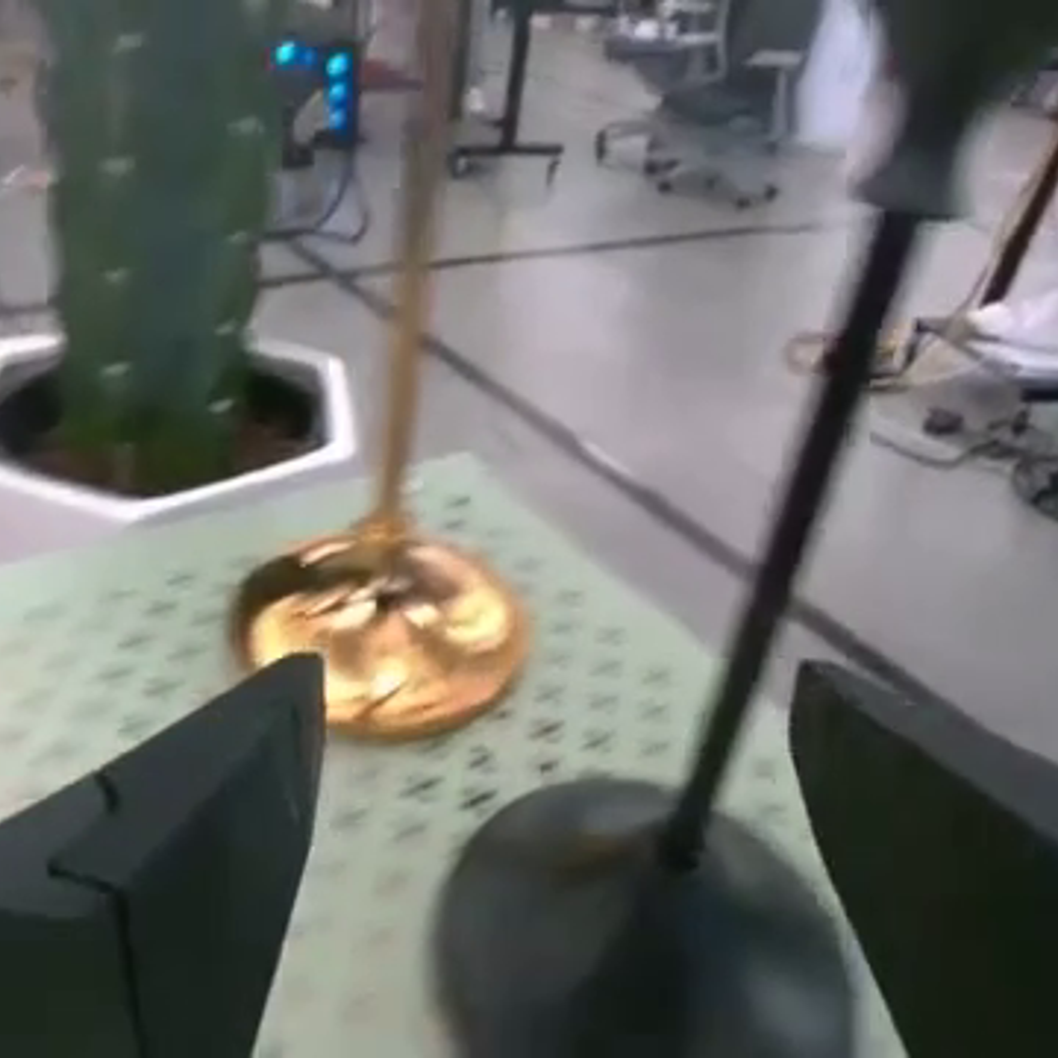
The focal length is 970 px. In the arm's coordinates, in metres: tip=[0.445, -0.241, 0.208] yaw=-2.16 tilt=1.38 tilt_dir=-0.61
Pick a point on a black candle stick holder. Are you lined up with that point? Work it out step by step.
Black candle stick holder: pixel (662, 853)
Spot straight below the gripper: (499, 996)
Offset right in the picture ≈ 0.022 m
Offset up in the picture ≈ 0.015 m
Picture right, in the arm's axes = (cos(yaw), sin(yaw)) = (cos(-2.16), sin(-2.16)) = (-0.556, -0.831)
Picture up, in the arm's axes = (-sin(yaw), cos(yaw)) = (0.831, -0.556)
Move = offset right * picture right + offset up * picture up = 0.022 * (-0.556, -0.831) + 0.015 * (0.831, -0.556) = (0.000, -0.027) m
New position = tip + move = (0.445, -0.241) + (0.000, -0.027) = (0.445, -0.268) m
Length of the move = sqrt(0.000^2 + (-0.027)^2) = 0.027 m
Lined up (within 0.02 m)? 0.027 >= 0.02, so no
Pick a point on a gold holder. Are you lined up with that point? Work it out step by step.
Gold holder: pixel (383, 636)
Spot straight below the gripper: (499, 996)
Offset right in the picture ≈ -0.023 m
Offset up in the picture ≈ 0.075 m
Picture right, in the arm's axes = (cos(yaw), sin(yaw)) = (cos(-2.16), sin(-2.16)) = (-0.556, -0.831)
Picture up, in the arm's axes = (-sin(yaw), cos(yaw)) = (0.831, -0.556)
Move = offset right * picture right + offset up * picture up = -0.023 * (-0.556, -0.831) + 0.075 * (0.831, -0.556) = (0.075, -0.023) m
New position = tip + move = (0.445, -0.241) + (0.075, -0.023) = (0.520, -0.264) m
Length of the move = sqrt(0.075^2 + (-0.023)^2) = 0.078 m
Lined up (within 0.02 m)? 0.078 >= 0.02, so no
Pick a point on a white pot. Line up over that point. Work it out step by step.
White pot: pixel (24, 512)
Spot straight below the gripper: (499, 996)
Offset right in the picture ≈ -0.131 m
Offset up in the picture ≈ 0.154 m
Picture right, in the arm's axes = (cos(yaw), sin(yaw)) = (cos(-2.16), sin(-2.16)) = (-0.556, -0.831)
Picture up, in the arm's axes = (-sin(yaw), cos(yaw)) = (0.831, -0.556)
Move = offset right * picture right + offset up * picture up = -0.131 * (-0.556, -0.831) + 0.154 * (0.831, -0.556) = (0.201, 0.023) m
New position = tip + move = (0.445, -0.241) + (0.201, 0.023) = (0.646, -0.218) m
Length of the move = sqrt(0.201^2 + 0.023^2) = 0.202 m
Lined up already (within 0.02 m)? 0.202 >= 0.02, so no
